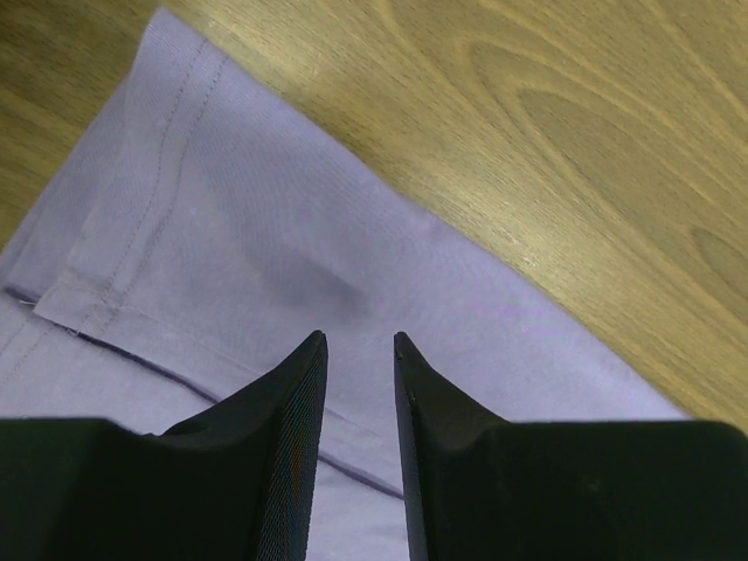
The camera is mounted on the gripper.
How far sideways must you move the gripper to be aligned with the cloth @ (206,230)?
Answer: Left 5.2 centimeters
Given the gripper's current pointing direction, how far ahead of the fingertips is the cloth @ (206,230)?
Answer: ~3.3 centimeters
